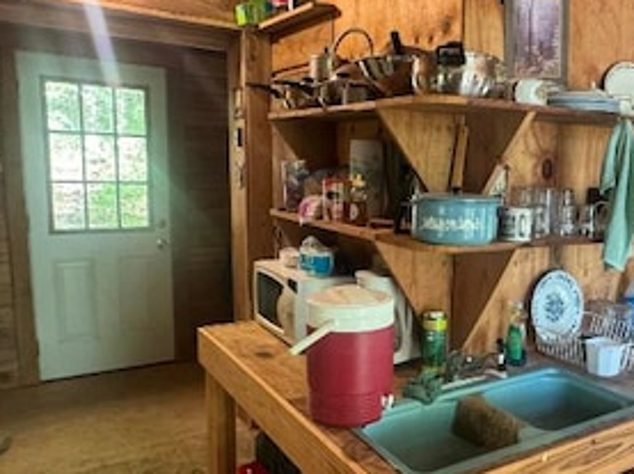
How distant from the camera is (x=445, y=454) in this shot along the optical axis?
1609mm

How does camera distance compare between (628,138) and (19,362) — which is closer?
(628,138)

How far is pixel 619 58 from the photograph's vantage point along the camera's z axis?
1926 millimetres

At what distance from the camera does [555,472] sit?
1305 mm

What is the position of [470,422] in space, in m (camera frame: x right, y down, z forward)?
(0.42, 0.50, 1.58)

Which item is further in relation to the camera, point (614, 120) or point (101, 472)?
point (101, 472)

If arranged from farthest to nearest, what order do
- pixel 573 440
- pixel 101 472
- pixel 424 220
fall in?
pixel 101 472, pixel 424 220, pixel 573 440

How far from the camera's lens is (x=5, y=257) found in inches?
158

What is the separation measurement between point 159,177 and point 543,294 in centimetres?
299

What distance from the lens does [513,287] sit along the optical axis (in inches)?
75.5

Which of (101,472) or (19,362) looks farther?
(19,362)

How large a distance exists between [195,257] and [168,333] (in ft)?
1.81

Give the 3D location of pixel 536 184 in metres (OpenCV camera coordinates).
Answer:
(0.72, -0.17, 1.89)

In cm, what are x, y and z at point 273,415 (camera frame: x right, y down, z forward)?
(-10, 48, 165)

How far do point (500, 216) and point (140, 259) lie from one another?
312cm

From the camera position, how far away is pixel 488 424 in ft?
5.00

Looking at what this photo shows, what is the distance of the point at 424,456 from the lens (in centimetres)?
159

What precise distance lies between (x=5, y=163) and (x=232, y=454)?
2.49 m

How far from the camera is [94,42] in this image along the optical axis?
406 cm

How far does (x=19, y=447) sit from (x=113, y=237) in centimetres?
140

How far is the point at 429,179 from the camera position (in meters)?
1.72

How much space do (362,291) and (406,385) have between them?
0.39 metres

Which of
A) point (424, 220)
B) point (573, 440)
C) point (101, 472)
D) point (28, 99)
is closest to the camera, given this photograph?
point (573, 440)
